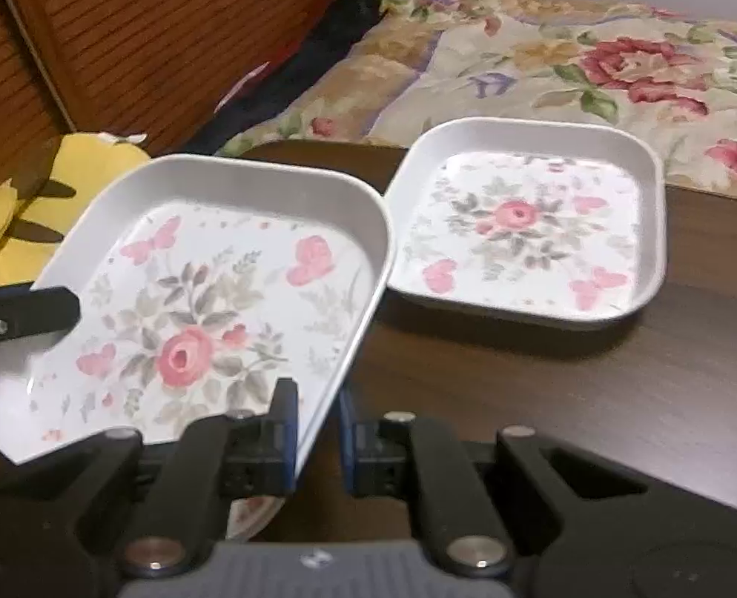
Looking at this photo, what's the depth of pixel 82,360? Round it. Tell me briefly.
The distance between the lens and pixel 82,360 is 19cm.

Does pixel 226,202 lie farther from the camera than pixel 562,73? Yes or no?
no

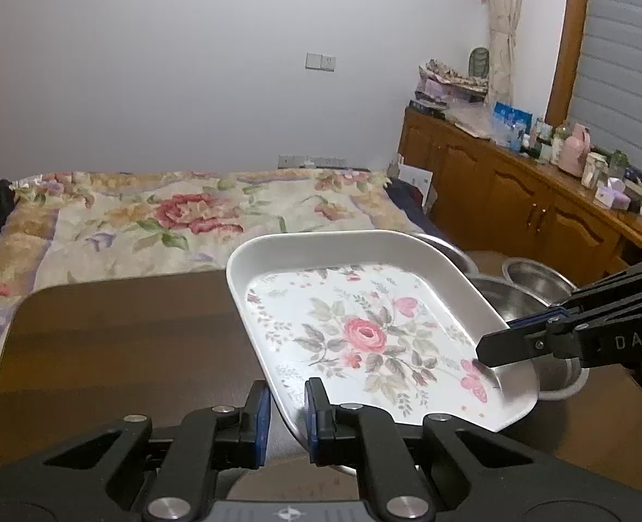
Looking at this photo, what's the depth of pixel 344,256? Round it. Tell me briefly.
The distance between the lens and pixel 344,256 is 26cm.

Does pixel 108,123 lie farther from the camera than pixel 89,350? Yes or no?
yes

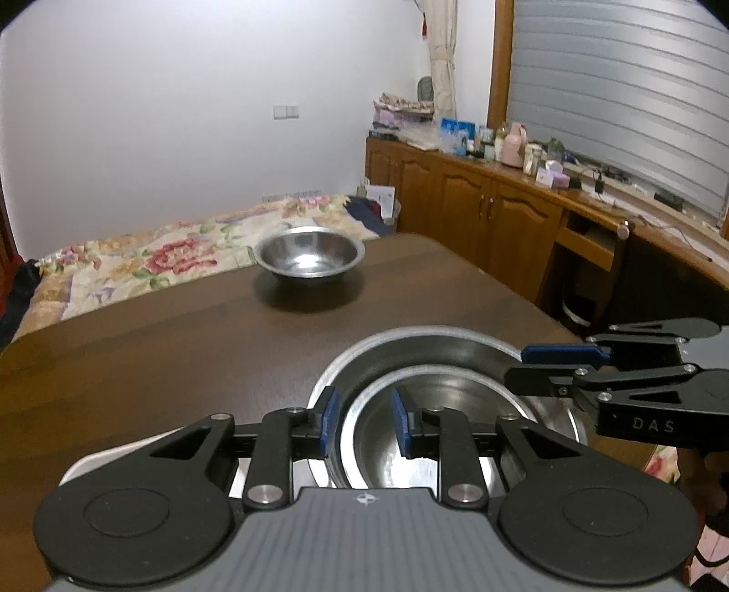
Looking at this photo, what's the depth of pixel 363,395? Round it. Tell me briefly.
The distance between the lens and pixel 363,395 is 22cm.

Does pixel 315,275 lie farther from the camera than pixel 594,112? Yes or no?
no

